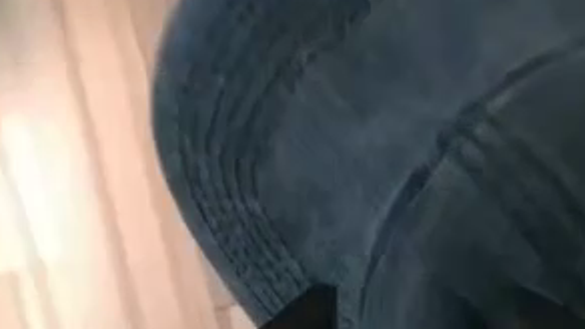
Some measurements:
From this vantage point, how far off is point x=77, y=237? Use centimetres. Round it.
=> 22 centimetres
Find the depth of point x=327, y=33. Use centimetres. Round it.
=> 17 centimetres
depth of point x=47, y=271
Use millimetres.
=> 220 millimetres
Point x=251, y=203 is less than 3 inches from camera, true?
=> no
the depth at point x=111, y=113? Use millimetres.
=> 214 millimetres
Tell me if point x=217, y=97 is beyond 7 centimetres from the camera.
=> yes
